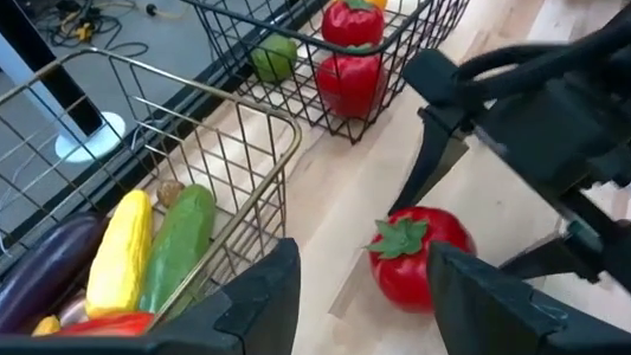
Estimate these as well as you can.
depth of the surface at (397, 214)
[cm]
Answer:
26.0 centimeters
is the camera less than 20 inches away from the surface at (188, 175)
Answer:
Yes
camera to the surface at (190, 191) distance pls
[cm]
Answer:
32.5 centimeters
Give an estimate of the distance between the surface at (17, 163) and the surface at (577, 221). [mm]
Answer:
1781 millimeters
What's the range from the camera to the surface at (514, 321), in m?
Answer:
0.062 meters
